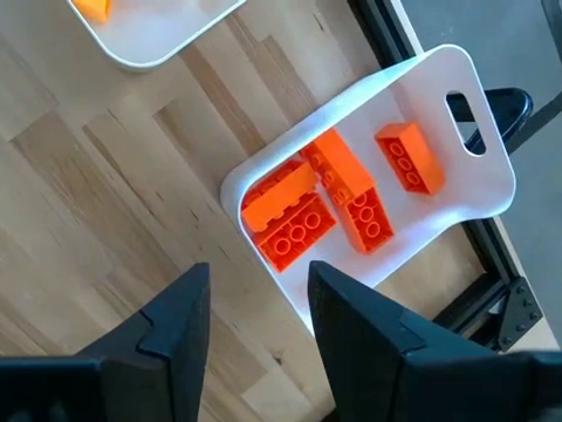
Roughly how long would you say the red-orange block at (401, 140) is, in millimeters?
I'd put the red-orange block at (401, 140) at 71 mm.
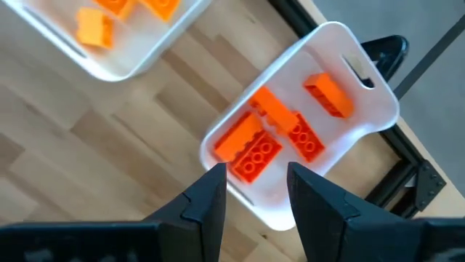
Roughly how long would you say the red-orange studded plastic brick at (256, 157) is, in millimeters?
I'd put the red-orange studded plastic brick at (256, 157) at 66 mm.
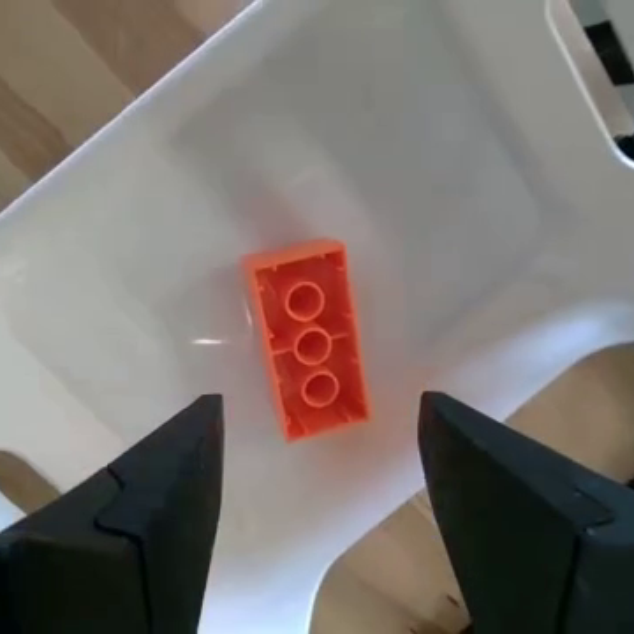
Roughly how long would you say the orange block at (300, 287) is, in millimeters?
I'd put the orange block at (300, 287) at 66 mm.
